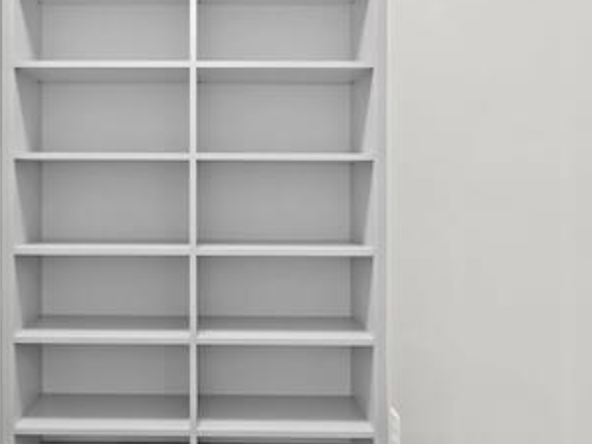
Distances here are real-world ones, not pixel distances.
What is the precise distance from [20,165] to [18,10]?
51 cm

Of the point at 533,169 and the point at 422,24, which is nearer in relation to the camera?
the point at 533,169

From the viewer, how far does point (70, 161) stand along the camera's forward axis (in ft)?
8.82

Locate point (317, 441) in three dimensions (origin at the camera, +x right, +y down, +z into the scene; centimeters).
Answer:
(7, 82, 291)

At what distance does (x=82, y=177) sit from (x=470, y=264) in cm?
163

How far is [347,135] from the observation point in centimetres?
294

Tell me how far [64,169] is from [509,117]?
182cm

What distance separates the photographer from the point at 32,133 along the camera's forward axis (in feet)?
8.69

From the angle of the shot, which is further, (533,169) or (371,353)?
(371,353)

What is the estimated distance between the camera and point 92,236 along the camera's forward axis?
282cm

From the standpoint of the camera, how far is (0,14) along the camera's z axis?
2.35 m

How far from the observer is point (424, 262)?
209 cm

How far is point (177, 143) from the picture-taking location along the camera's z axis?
288 cm

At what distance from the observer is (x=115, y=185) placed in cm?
284

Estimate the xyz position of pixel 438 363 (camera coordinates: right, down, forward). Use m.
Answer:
(0.35, 0.35, 1.97)

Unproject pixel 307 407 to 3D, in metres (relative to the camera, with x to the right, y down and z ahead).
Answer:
(0.04, 0.66, 2.77)

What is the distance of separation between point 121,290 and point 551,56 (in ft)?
6.38

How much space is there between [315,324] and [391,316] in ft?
1.29

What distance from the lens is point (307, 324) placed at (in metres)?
2.78

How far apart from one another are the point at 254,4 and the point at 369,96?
0.62 metres

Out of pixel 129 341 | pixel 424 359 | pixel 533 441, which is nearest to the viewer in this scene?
pixel 533 441

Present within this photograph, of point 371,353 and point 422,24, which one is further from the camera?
point 371,353

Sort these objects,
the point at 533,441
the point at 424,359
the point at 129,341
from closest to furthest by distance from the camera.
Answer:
1. the point at 533,441
2. the point at 424,359
3. the point at 129,341
